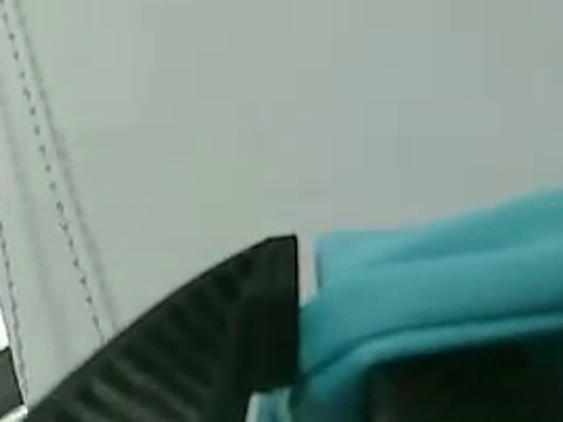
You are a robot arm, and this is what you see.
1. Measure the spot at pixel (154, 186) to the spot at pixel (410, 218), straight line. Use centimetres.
17.3 centimetres
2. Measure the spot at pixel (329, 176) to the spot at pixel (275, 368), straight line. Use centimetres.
48.3 centimetres
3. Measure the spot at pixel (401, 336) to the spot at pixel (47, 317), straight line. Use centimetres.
59.1 centimetres
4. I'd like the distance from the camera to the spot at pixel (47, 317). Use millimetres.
678 millimetres
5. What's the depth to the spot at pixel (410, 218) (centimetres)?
58.9 centimetres
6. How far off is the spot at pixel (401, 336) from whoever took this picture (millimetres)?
116 millimetres
